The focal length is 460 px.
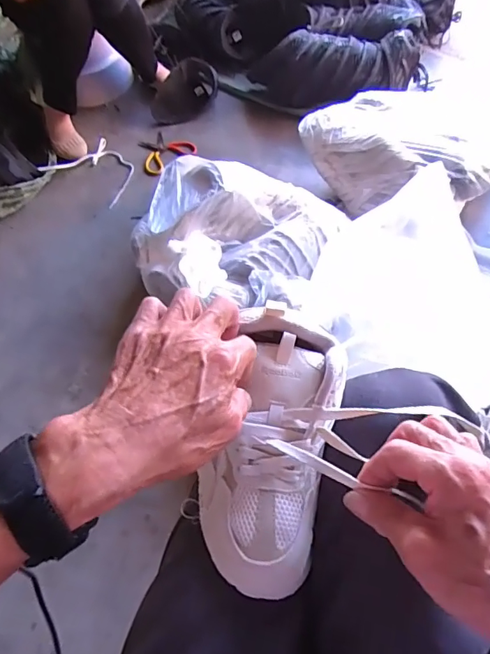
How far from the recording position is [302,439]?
349 millimetres

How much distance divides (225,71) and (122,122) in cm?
38.9

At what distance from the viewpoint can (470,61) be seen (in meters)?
1.546

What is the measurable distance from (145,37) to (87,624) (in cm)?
146.4

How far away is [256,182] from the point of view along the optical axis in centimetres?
101.7

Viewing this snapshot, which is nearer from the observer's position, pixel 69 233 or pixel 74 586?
pixel 74 586

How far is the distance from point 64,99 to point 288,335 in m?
1.277

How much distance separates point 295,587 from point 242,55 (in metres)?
1.629

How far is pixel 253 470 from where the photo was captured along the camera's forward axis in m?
0.350

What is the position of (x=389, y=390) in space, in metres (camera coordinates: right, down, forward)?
(0.117, 0.052, 0.379)

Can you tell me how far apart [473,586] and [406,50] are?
137.9 cm

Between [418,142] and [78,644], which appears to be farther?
[418,142]

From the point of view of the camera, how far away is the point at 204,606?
1.097 feet

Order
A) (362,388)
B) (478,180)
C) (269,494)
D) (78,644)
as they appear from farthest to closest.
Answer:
(478,180)
(78,644)
(362,388)
(269,494)

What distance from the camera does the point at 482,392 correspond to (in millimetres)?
919

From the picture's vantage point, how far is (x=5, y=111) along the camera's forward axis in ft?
4.631

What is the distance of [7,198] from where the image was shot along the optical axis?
1.233 meters

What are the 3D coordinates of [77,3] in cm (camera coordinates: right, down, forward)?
(-41.0, -79.2, 112.5)

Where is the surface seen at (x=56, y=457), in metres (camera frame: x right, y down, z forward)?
(-0.097, 0.067, 0.239)

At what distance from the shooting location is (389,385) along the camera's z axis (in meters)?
0.385

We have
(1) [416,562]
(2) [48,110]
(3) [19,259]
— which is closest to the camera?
(1) [416,562]

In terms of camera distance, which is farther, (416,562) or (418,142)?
(418,142)

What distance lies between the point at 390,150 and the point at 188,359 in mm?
943
